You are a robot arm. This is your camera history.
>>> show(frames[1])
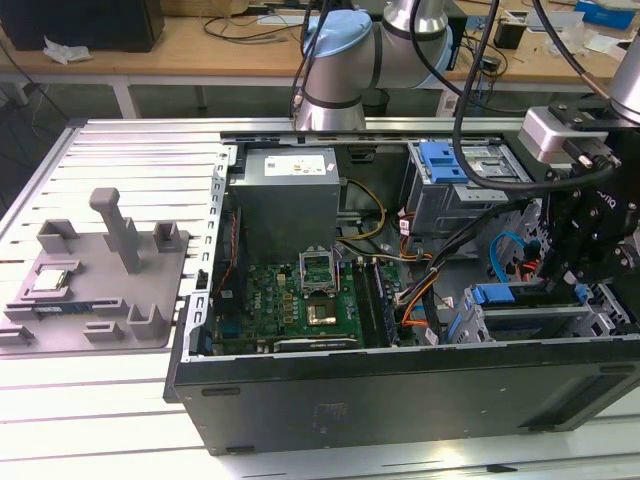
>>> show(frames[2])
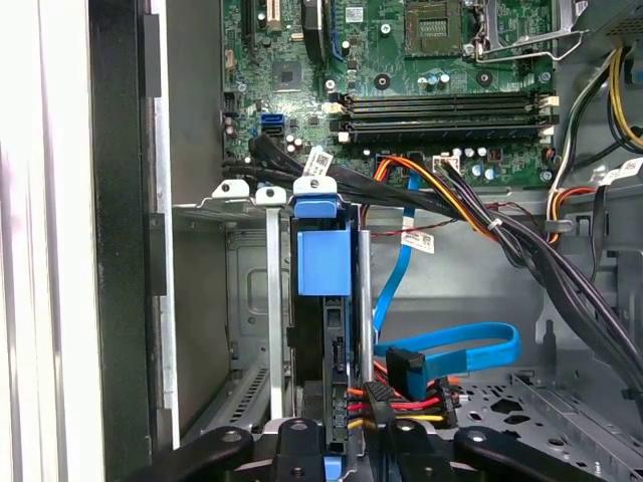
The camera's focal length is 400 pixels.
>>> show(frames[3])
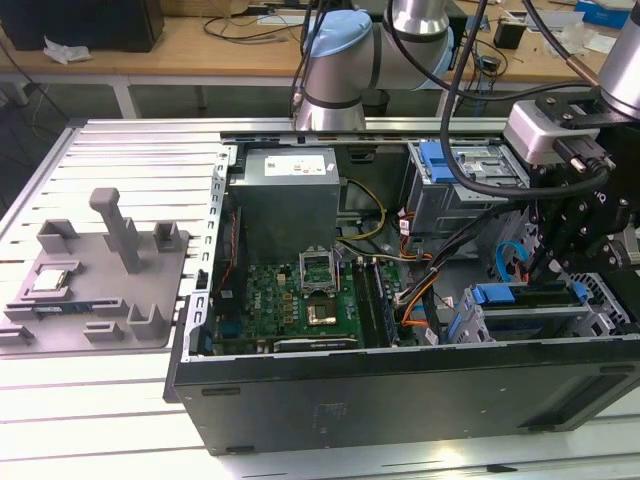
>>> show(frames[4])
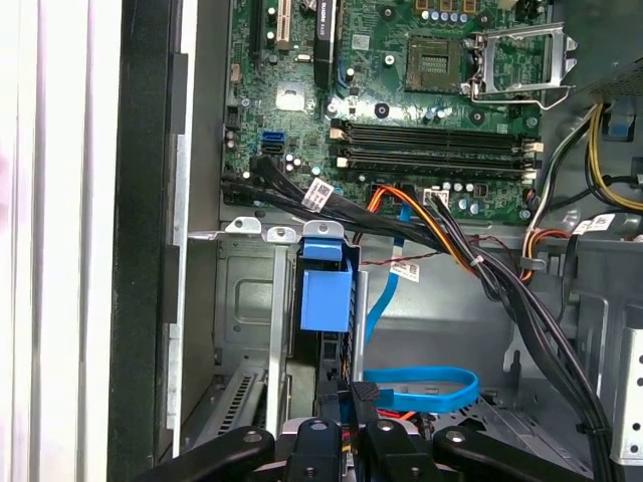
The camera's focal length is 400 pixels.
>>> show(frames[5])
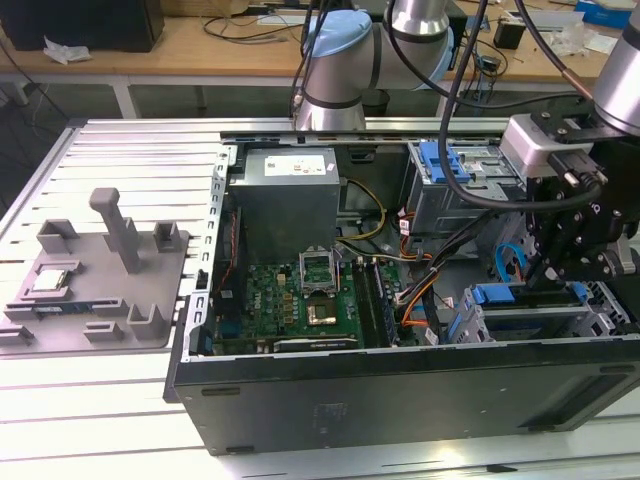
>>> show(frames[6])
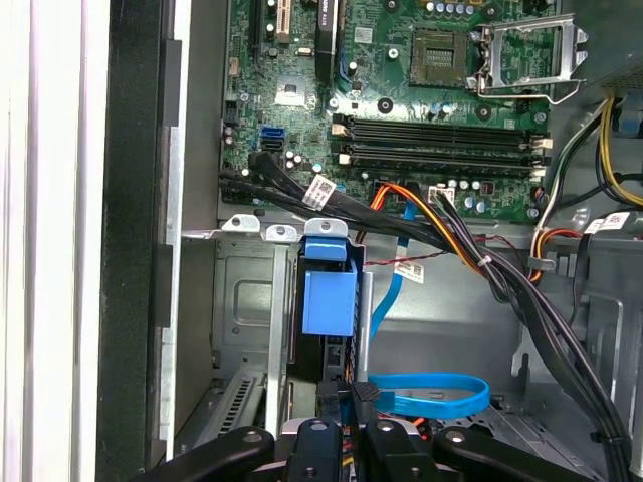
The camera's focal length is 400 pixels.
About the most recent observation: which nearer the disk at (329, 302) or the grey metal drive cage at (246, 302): disk
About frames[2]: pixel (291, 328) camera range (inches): 7
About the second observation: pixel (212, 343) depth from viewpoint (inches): 10
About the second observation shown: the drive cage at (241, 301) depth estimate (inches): 13
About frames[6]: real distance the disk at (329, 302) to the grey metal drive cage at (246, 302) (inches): 7
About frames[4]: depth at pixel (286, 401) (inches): 7
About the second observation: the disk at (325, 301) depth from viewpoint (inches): 7
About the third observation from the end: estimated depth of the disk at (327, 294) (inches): 7
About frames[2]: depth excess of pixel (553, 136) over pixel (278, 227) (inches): 5
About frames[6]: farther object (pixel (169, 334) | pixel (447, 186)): pixel (447, 186)
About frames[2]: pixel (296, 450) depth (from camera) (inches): 4
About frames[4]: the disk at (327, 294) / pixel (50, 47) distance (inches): 13
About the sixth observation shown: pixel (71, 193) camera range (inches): 13
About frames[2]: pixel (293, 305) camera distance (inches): 7
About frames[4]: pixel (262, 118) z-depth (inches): 12
